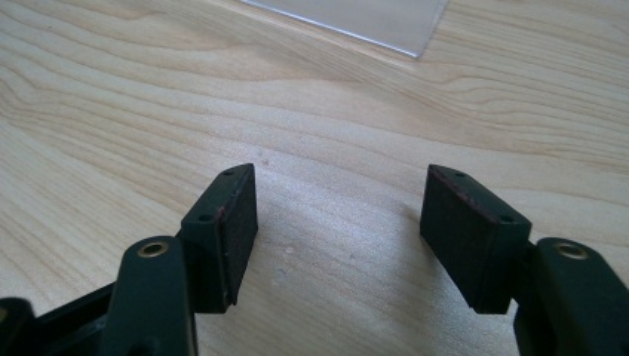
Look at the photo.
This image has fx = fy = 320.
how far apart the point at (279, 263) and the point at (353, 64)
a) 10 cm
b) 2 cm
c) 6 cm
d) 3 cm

a

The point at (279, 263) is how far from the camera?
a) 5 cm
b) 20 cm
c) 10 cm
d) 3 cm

c

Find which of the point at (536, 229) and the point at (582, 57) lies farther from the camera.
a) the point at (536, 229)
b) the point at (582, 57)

b

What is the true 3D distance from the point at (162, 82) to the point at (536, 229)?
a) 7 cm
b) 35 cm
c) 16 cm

c

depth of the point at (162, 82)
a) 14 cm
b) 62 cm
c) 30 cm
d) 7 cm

a

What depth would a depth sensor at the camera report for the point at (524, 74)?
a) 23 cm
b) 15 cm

b

